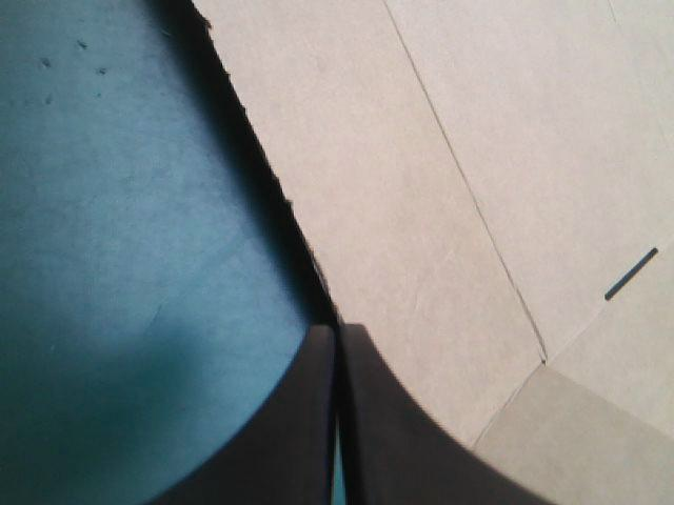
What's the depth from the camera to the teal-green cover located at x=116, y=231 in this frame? 18 cm
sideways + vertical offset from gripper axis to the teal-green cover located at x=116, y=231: 8 cm left; 1 cm up
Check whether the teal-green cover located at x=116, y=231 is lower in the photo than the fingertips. no
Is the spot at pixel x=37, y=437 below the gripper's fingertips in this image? yes
